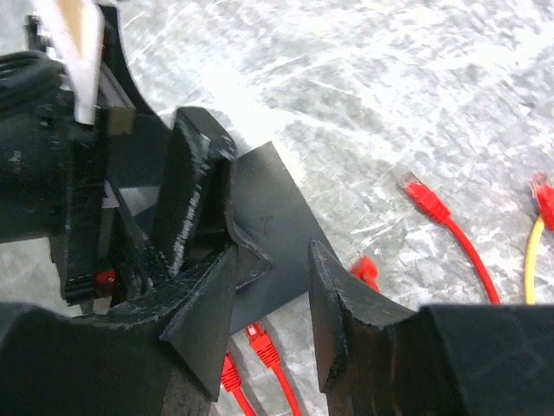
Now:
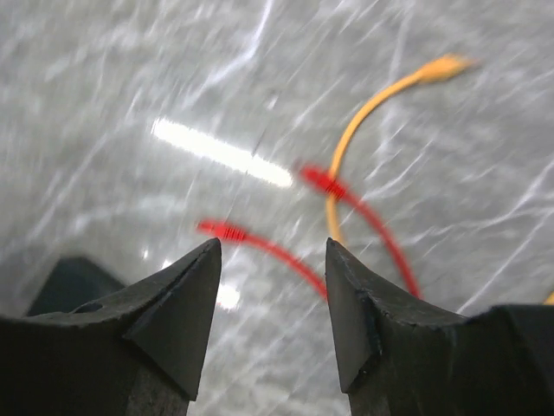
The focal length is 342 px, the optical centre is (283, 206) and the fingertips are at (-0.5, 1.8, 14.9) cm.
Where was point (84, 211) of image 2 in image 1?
[292, 109]
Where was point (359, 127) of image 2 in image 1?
out of view
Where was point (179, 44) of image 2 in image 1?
[465, 6]
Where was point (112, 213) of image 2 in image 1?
[321, 126]
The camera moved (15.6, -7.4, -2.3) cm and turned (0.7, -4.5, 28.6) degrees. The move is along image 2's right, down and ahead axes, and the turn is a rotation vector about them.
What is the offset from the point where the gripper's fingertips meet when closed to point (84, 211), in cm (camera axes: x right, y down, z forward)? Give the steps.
In image 1: (292, 109)
Lens distortion: small
With the camera's turn undone = (292, 109) rotated by (-0.7, 4.5, -28.6) degrees = (271, 114)
Shift in x = 271 - 84 = 187 px
Pixels from centre = 271 - 283 = -12 px
Depth = (focal length · move right - pixels from centre · move ahead) / shift = (342 · 15.6 - (-12) · (-2.3)) / 187 = (5335.2 - 27.6) / 187 = 5307.6 / 187 = 28.4 cm
Right of the camera ≈ -16.7 cm
Down from the camera ≈ 0.4 cm
From the fingertips = (right, down, depth) - fingertips = (-16.7, 0.4, 28.4) - (-0.5, 1.8, 14.9) = (-16.2, -1.4, 13.5) cm
If I closed now, would that point be between the fingertips? no
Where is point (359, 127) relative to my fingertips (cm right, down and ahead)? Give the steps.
In image 1: out of view, so can't triangulate
Depth by eye ≈ 25.9 cm
Right of the camera = (x - centre x) · depth / focal length = (359 - 283) · 25.9 / 342 = 5.8 cm
Down from the camera = (y - centre y) · depth / focal length = (127 - 206) · 25.9 / 342 = -6.0 cm
From the fingertips = (right, down, depth) - fingertips = (5.8, -6.0, 25.9) - (-0.5, 1.8, 14.9) = (6.3, -7.8, 11.0) cm
If I closed now, would that point be between the fingertips? no
